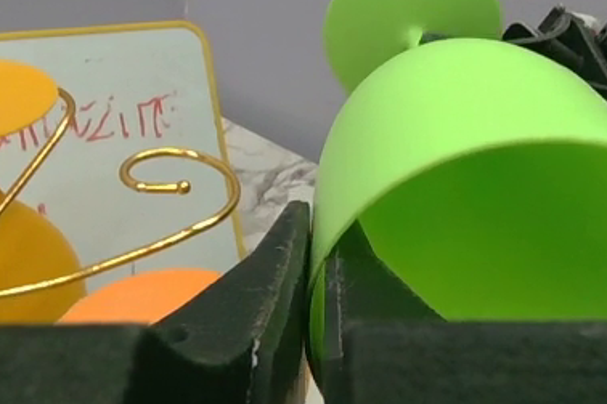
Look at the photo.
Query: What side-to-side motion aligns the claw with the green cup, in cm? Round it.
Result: Compared with the fingertips, the green cup sits off to the side by 5 centimetres to the right.
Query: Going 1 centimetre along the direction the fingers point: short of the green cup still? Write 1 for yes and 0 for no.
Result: 1
